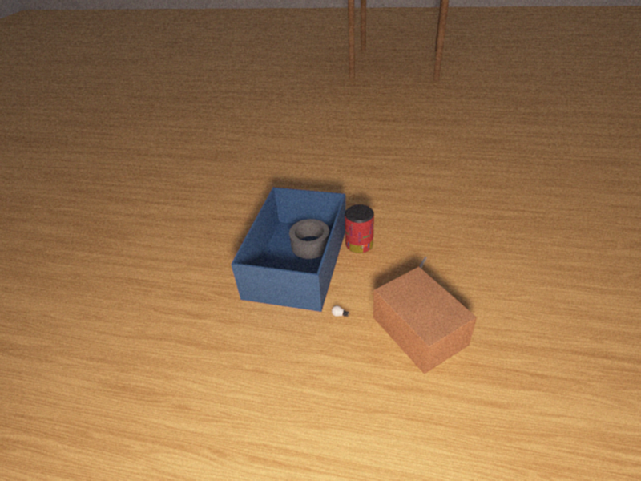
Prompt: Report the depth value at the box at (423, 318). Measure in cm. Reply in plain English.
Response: Around 86.0 cm.

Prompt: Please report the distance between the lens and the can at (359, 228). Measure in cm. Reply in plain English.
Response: I'd say 108.5 cm.

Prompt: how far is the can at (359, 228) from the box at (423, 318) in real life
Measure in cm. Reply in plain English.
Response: Roughly 30.9 cm in a straight line.

